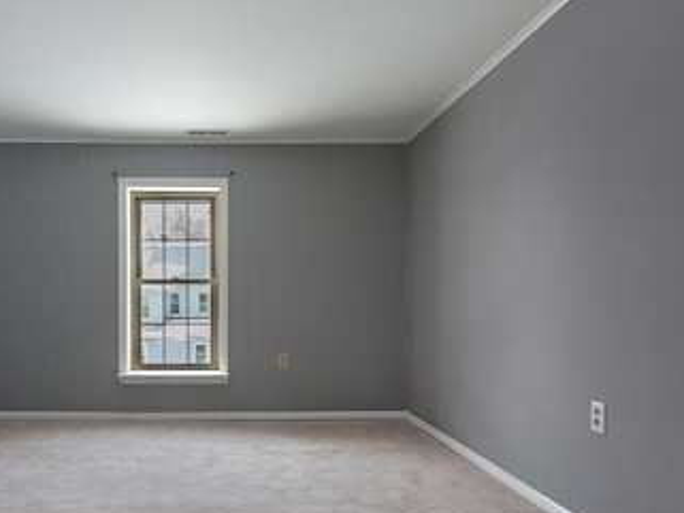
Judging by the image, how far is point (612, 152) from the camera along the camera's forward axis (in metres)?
2.86

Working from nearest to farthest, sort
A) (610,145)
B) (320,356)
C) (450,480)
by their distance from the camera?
(610,145)
(450,480)
(320,356)

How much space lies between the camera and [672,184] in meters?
2.51

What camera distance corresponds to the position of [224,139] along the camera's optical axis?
220 inches

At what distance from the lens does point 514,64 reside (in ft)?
12.5

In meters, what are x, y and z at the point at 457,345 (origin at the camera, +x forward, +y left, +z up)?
(4.59, -0.74, -0.61)

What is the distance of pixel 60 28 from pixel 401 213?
3345 millimetres

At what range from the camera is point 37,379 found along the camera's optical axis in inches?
205

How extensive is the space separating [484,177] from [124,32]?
7.23ft

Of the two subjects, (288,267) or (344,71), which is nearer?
(344,71)

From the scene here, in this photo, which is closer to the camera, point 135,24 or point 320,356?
point 135,24

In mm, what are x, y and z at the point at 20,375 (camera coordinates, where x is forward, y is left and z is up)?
(5189, 2724, -1004)

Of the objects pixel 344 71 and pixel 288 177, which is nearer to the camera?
pixel 344 71

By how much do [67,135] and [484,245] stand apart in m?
3.40

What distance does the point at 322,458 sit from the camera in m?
4.20

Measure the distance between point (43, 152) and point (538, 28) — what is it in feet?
12.8

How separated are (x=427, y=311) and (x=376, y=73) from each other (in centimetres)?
191

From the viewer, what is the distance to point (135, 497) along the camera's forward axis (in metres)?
3.17

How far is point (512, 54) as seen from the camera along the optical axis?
3846mm

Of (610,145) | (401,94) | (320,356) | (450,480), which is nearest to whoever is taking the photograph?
(610,145)

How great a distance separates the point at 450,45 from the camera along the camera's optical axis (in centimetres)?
384

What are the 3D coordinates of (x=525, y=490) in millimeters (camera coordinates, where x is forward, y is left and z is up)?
(3468, -907, -1196)

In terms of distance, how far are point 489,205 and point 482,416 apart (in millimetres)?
1253
